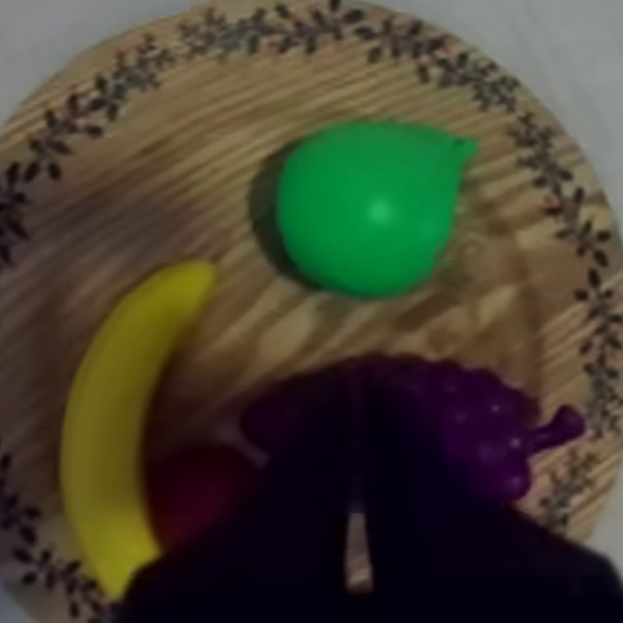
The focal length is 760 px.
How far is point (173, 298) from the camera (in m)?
0.30
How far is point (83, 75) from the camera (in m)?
0.31
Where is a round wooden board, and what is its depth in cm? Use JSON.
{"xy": [116, 189], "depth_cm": 31.5}
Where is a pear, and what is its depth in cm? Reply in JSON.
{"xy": [371, 171], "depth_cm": 28.3}
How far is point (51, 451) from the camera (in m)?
0.30
